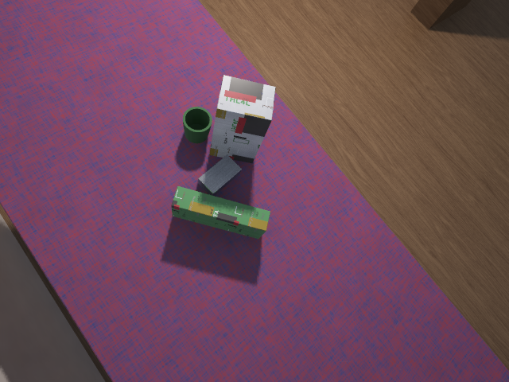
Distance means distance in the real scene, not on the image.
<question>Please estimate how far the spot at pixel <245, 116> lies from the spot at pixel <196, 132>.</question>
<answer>5.9 inches.</answer>
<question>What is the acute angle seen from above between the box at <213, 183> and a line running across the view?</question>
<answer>46°.</answer>
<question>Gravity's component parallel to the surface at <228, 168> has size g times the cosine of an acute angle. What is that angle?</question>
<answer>90°.</answer>
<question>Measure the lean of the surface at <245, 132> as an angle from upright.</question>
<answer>0°.</answer>
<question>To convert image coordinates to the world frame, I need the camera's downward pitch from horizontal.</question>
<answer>68°.</answer>
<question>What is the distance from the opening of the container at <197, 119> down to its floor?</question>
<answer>2.2 inches.</answer>
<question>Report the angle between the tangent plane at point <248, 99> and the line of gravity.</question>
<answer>90°.</answer>
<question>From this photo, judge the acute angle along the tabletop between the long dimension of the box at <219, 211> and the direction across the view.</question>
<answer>13°.</answer>
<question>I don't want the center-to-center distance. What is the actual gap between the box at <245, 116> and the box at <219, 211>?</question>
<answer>4.5 inches.</answer>
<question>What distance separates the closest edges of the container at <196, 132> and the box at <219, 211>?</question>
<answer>5.0 inches.</answer>
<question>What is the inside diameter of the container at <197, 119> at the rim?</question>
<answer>2.0 inches.</answer>
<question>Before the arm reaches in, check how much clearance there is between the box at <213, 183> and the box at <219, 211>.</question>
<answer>0.8 inches.</answer>
